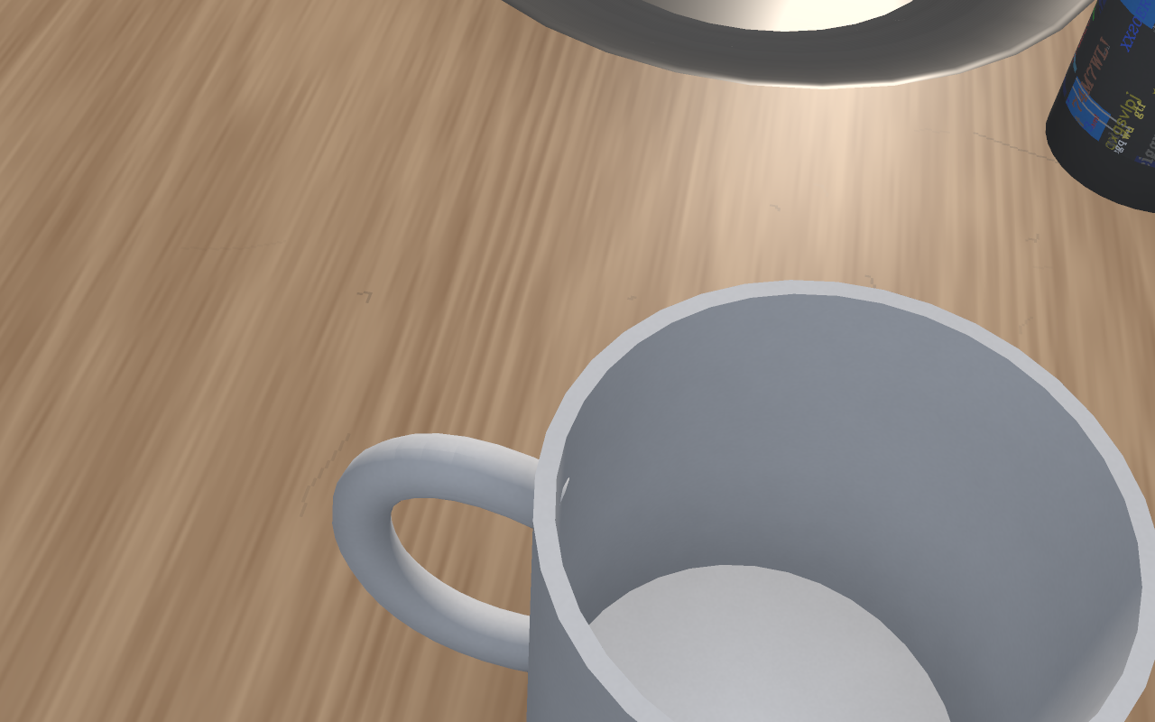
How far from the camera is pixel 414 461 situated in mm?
191

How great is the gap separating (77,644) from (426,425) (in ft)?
0.282

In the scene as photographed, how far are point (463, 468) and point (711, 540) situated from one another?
0.272 feet

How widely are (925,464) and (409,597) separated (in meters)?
0.094

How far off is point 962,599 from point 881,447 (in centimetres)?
3.3

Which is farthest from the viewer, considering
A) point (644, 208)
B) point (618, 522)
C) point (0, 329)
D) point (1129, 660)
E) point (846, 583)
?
point (644, 208)

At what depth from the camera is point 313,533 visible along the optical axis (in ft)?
0.884

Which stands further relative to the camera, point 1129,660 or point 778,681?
point 778,681

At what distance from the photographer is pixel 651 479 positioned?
0.228 meters

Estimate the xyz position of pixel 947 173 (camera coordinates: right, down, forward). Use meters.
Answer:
(0.103, -0.052, 0.351)

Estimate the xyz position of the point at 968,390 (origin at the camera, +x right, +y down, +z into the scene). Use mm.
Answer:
(63, 5, 202)

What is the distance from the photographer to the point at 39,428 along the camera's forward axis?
0.283m

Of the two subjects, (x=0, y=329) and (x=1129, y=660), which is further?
(x=0, y=329)

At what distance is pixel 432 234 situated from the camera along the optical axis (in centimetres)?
32.7

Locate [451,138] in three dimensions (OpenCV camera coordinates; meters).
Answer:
(-0.035, -0.062, 0.351)

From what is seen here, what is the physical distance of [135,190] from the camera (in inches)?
13.08

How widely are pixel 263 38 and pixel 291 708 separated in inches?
8.35

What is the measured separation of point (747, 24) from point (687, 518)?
193 millimetres

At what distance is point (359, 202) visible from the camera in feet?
1.093

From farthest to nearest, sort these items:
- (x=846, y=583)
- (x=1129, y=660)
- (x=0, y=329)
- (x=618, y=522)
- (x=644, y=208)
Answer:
1. (x=644, y=208)
2. (x=0, y=329)
3. (x=846, y=583)
4. (x=618, y=522)
5. (x=1129, y=660)

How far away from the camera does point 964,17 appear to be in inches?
14.87

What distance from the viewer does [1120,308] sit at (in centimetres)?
32.1
